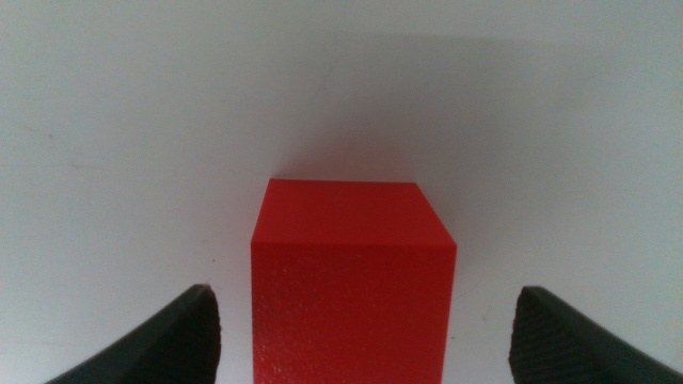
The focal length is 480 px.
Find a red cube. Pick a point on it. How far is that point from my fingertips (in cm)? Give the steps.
Where the fingertips would meet: pixel (364, 324), depth ≈ 11.9 cm
Red cube: pixel (352, 288), depth ≈ 11.2 cm
Ahead = object depth − fingertip depth = 11.2 − 11.9 = -0.7 cm
Right of the fingertips ≈ -0.3 cm
Down from the fingertips ≈ -1.0 cm
Distance = √(ahead² + right² + down²) = √((-0.7)² + (-0.3)² + (-1.0)²) = 1.3 cm
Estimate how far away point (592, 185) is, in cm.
16.2
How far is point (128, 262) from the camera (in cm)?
16.2
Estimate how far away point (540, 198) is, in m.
0.162
